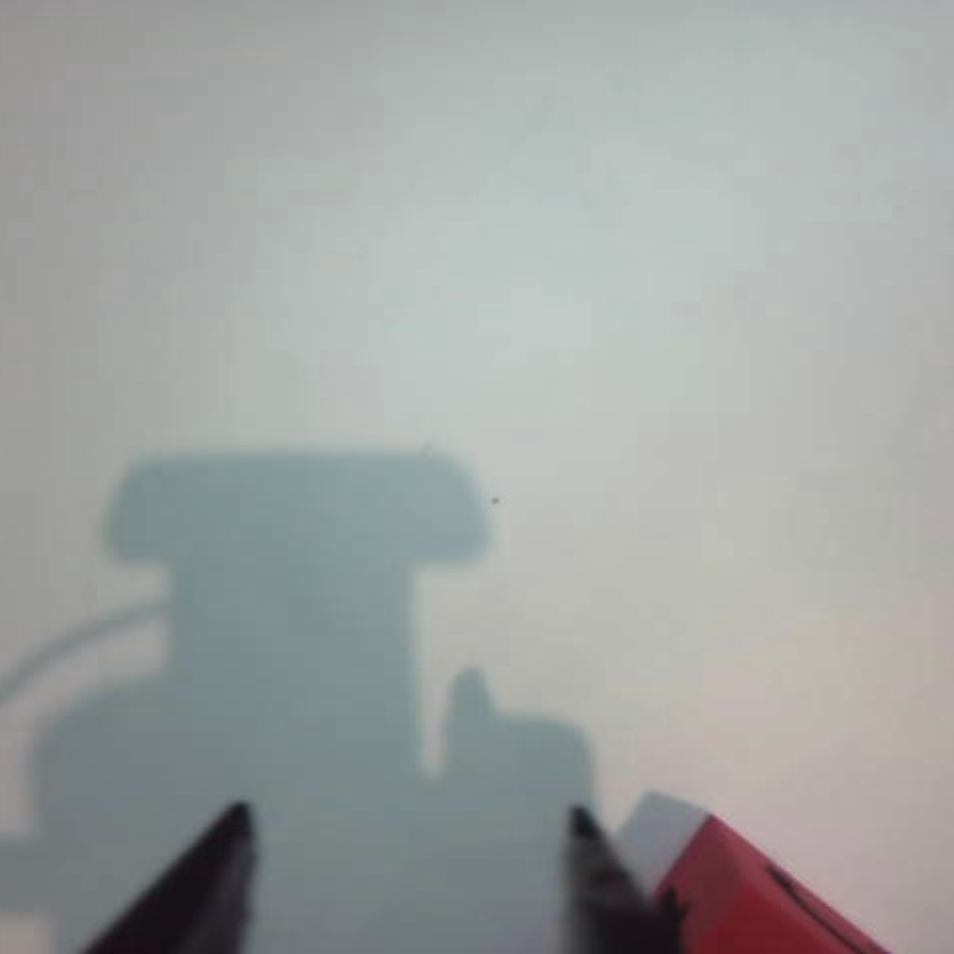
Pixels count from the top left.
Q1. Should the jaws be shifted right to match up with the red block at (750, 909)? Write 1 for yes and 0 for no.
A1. 1

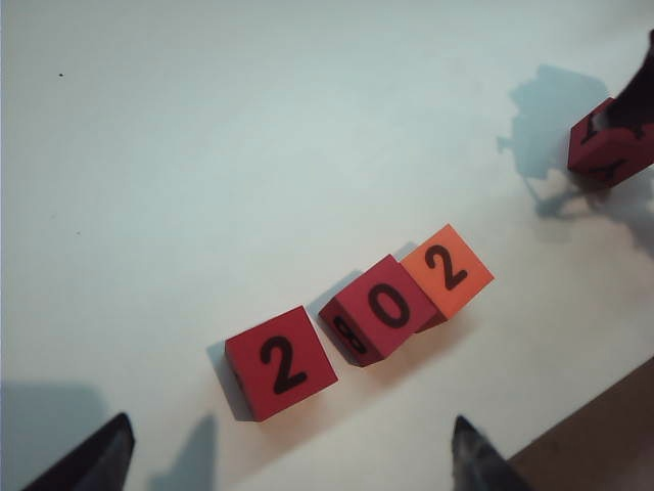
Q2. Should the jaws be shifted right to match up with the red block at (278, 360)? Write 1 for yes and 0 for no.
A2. 0

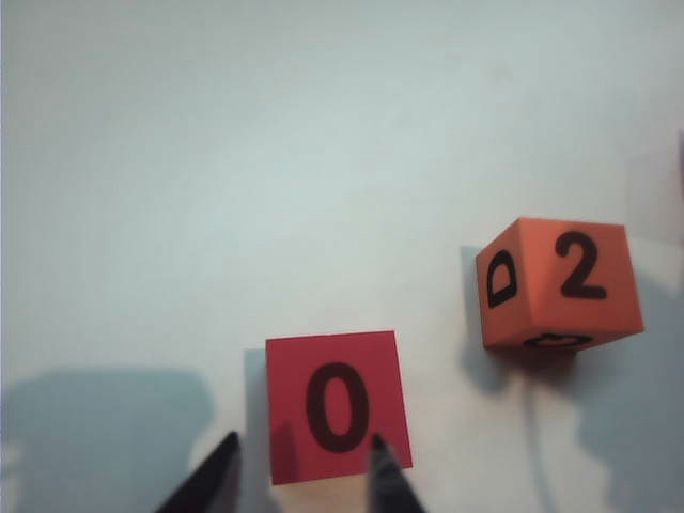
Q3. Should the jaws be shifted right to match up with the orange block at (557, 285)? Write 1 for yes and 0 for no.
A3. 1

